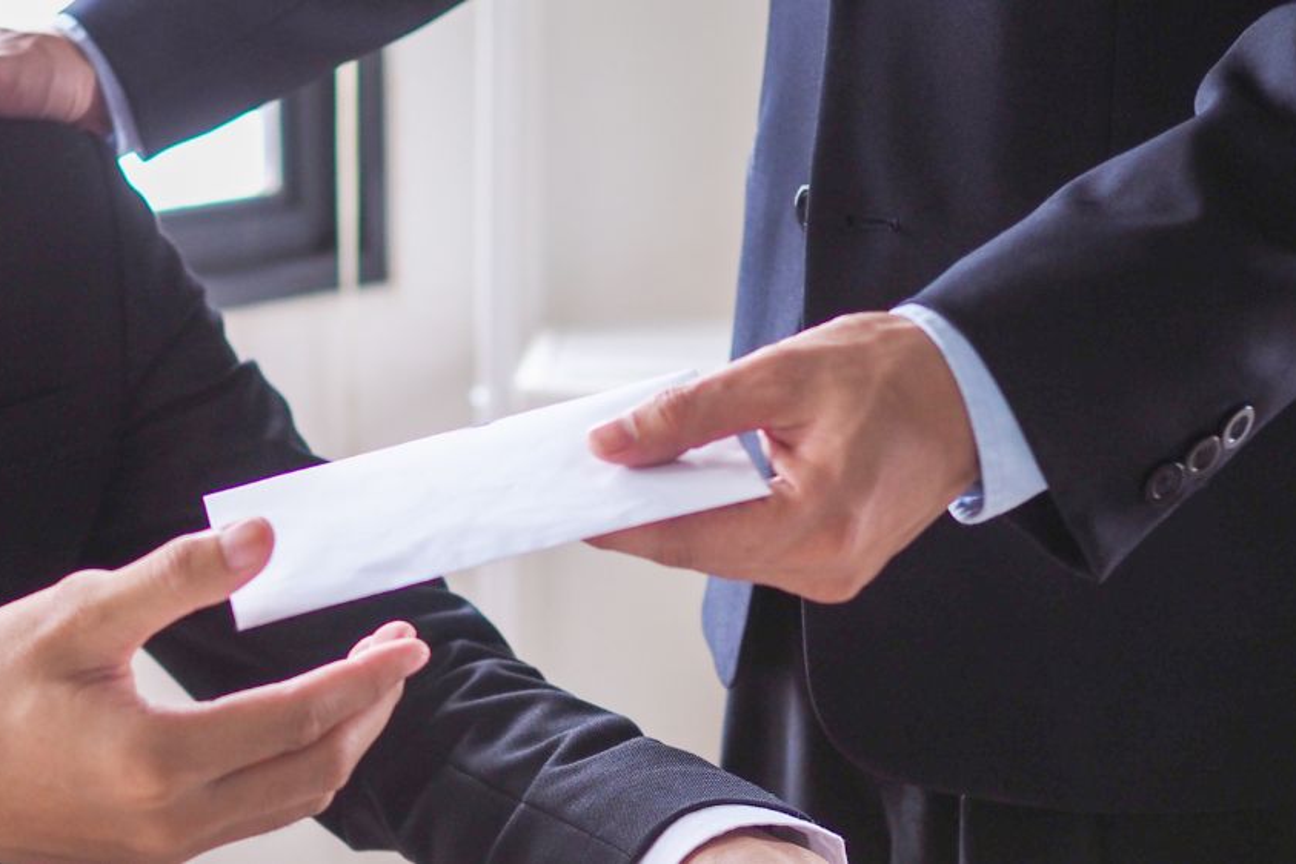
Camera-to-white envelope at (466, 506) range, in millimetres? Approximately 981 mm
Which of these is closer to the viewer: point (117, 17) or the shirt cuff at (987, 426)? The shirt cuff at (987, 426)
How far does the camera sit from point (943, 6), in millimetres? Approximately 1179 mm
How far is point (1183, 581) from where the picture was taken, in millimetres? Approximately 1195 mm
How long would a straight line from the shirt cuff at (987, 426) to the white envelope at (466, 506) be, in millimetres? Approximately 193 mm
